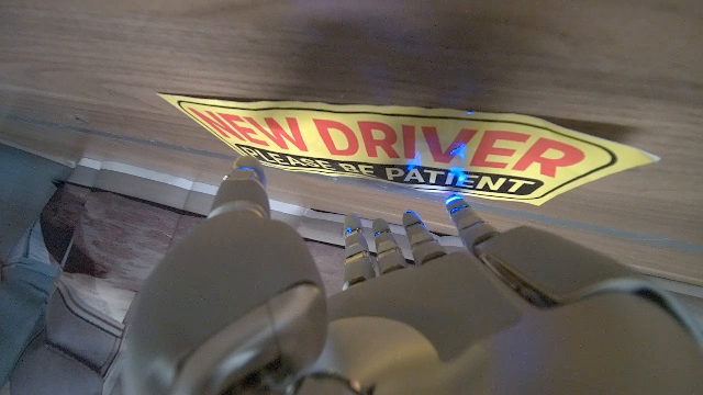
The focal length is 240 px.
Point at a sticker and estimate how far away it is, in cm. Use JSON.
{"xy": [501, 157], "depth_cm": 13.6}
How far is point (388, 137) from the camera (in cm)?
14.5
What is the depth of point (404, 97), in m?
0.11
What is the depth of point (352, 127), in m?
0.14
